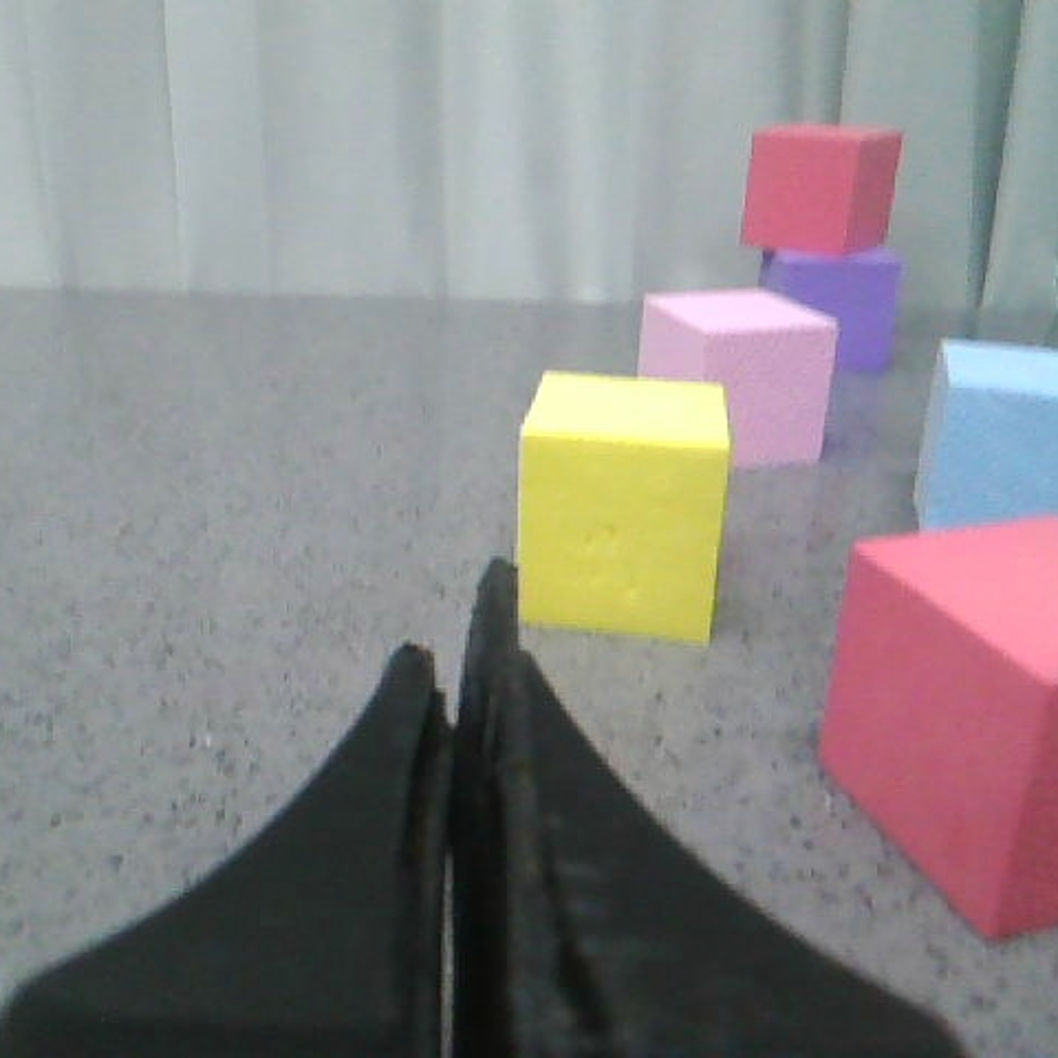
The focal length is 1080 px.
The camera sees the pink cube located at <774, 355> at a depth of 446 mm.
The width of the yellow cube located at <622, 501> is 59 mm.
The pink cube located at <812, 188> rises 122 mm from the table.
